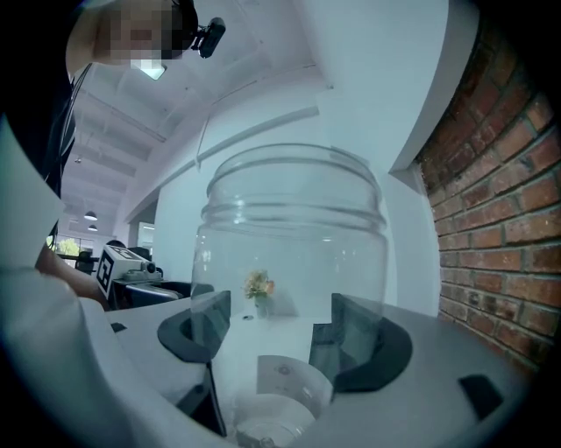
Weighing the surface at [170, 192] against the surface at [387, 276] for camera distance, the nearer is the surface at [387, 276].
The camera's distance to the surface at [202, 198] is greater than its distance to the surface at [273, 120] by 0.190 m.
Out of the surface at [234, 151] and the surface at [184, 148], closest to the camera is the surface at [234, 151].
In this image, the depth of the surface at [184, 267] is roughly 1.041 m.
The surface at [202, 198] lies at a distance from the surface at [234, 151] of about 0.504 m.
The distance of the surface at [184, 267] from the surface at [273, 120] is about 1.500 m.
